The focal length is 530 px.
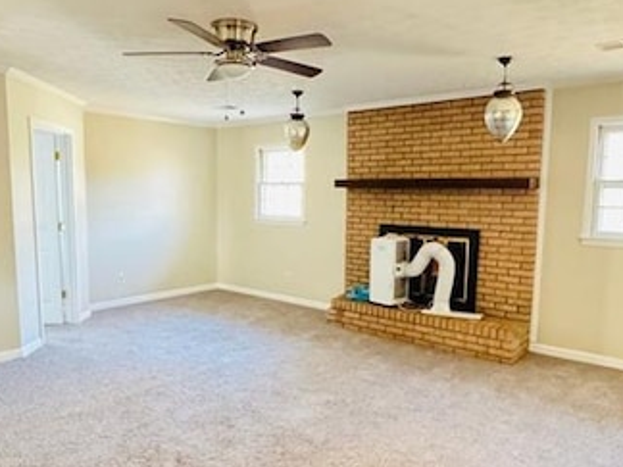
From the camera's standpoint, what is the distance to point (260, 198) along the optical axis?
7.25m

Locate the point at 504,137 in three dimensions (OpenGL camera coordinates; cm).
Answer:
(141, 69, -385)

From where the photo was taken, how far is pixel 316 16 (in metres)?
2.90

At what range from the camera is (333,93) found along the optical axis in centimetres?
521

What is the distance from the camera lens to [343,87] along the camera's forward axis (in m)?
4.92

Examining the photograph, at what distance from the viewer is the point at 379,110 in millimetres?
5837

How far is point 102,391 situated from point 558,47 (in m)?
3.91

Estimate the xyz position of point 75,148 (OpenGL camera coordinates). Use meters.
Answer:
(-2.52, 0.90, -5.67)

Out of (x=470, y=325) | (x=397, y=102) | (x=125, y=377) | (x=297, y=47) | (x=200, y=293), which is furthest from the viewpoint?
(x=200, y=293)

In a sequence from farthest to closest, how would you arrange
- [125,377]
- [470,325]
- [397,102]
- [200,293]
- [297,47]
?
[200,293], [397,102], [470,325], [125,377], [297,47]

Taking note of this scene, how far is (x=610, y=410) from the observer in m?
3.51

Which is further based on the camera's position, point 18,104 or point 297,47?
point 18,104

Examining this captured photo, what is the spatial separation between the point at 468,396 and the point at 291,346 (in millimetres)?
1765

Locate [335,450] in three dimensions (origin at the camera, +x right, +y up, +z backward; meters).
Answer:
(0.14, -1.23, -2.93)

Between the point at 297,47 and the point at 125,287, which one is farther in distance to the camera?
the point at 125,287

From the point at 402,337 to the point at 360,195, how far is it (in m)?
1.73

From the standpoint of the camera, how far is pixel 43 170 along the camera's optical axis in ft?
18.4

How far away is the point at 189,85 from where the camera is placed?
4.70 meters

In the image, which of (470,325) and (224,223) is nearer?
(470,325)

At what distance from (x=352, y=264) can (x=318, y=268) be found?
62 cm

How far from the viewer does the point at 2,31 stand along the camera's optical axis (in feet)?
10.7

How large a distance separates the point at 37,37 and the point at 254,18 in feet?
4.92

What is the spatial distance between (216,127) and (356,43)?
443 cm
